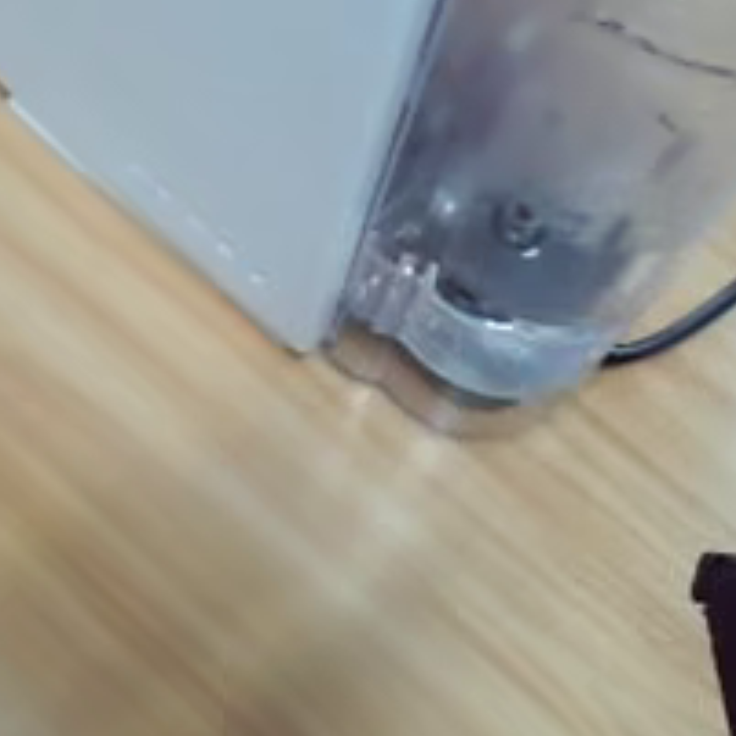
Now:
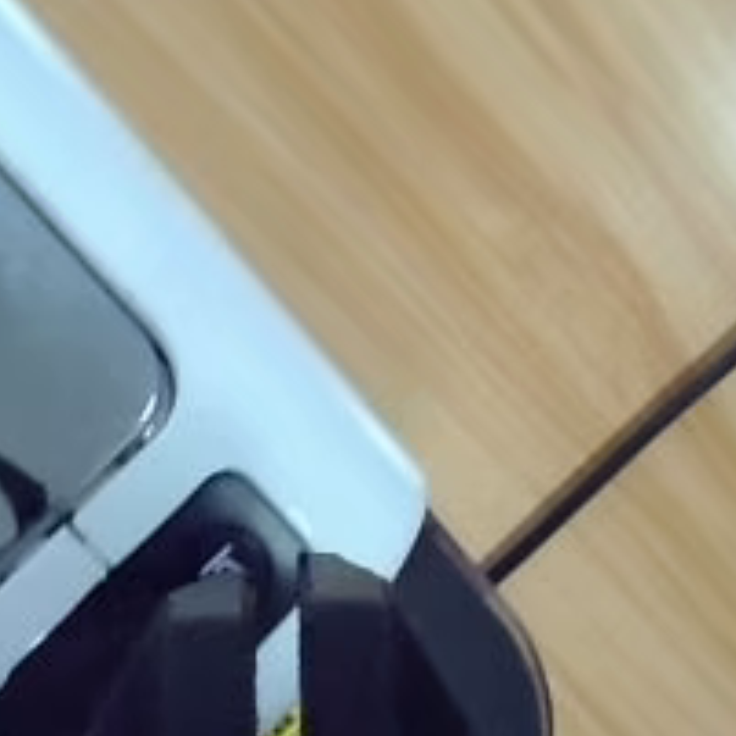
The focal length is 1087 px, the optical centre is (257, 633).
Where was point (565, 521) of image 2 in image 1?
out of view
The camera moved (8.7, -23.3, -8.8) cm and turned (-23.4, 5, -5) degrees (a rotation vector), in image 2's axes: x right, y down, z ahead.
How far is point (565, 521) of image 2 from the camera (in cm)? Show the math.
In image 1: out of view, so can't triangulate
Depth ≈ 39.2 cm
